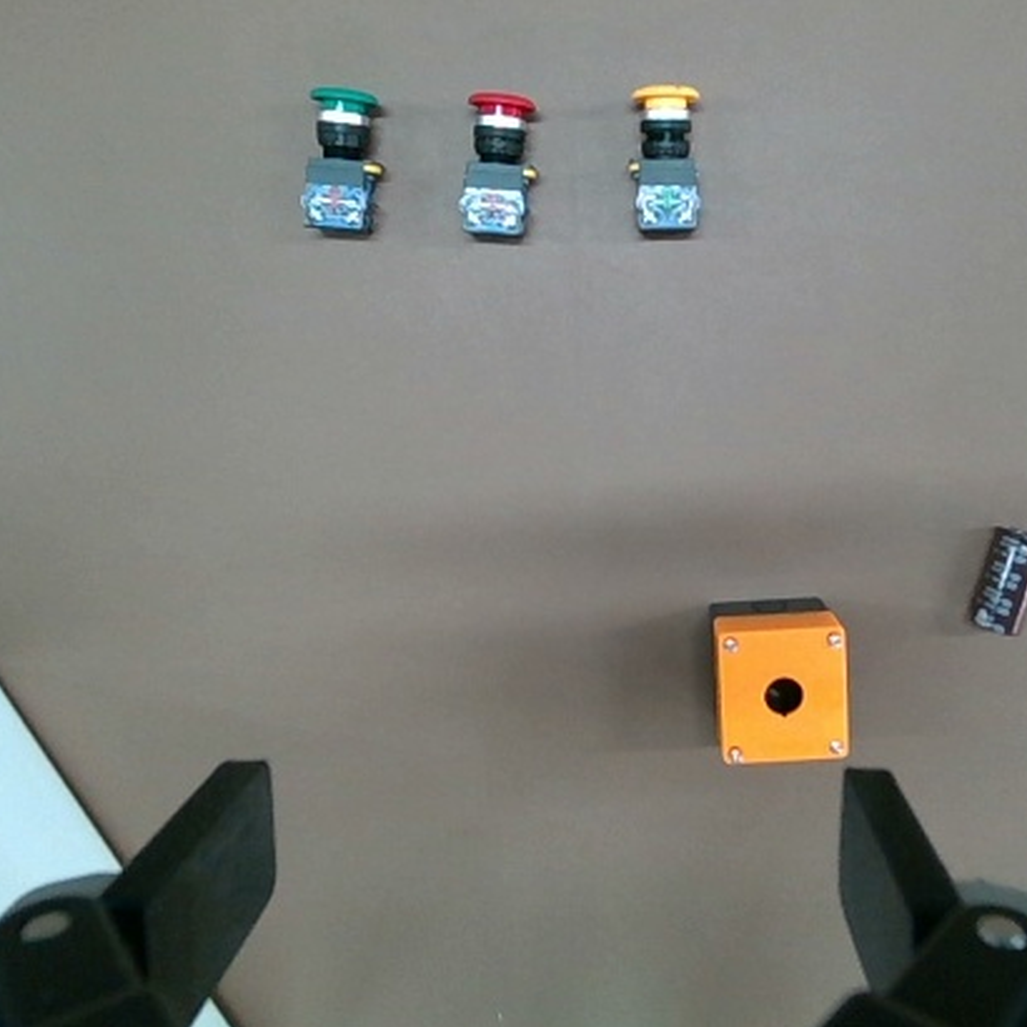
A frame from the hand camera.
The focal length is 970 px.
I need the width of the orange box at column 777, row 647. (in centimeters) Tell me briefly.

About 7.4 cm across.

